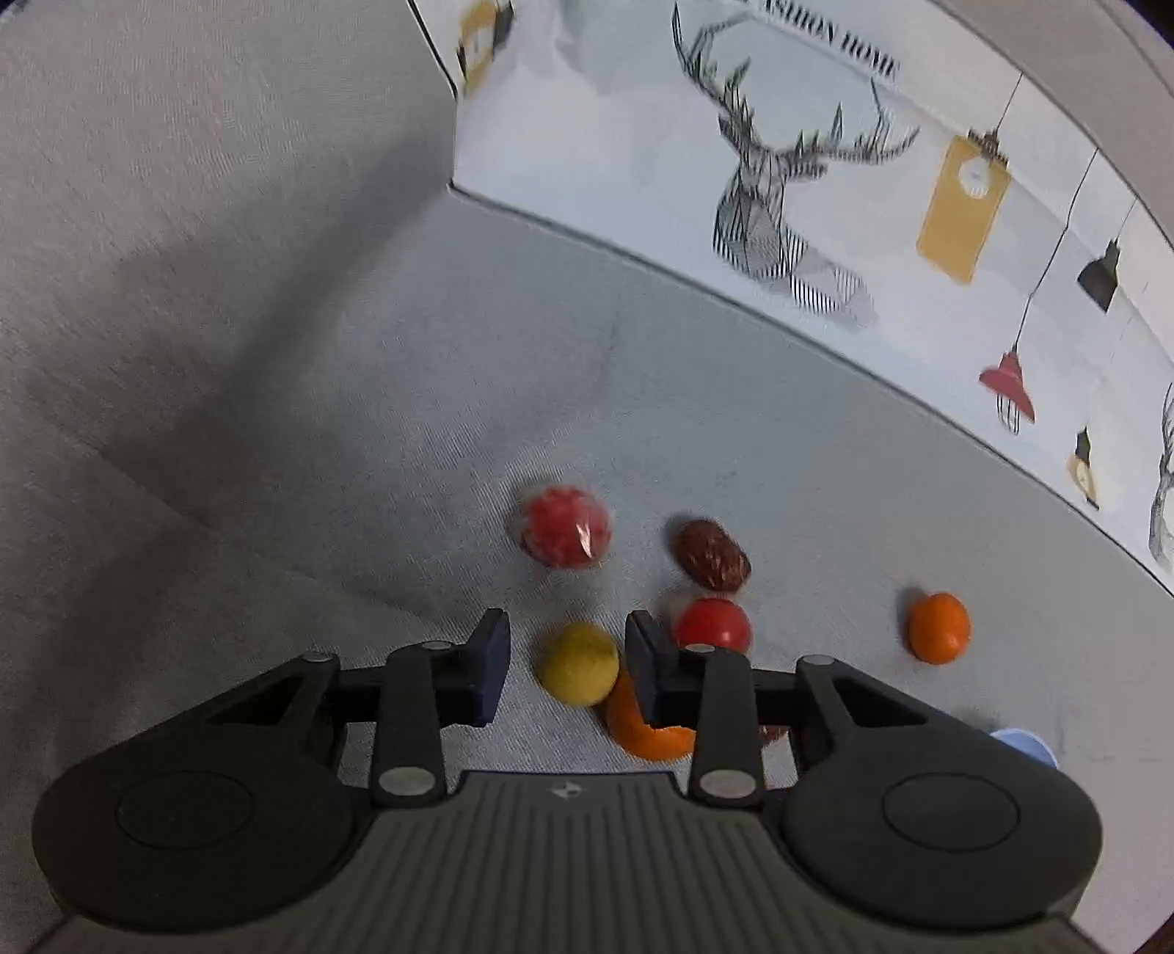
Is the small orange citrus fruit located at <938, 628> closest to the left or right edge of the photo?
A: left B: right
B

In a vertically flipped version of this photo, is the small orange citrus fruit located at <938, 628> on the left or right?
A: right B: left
A

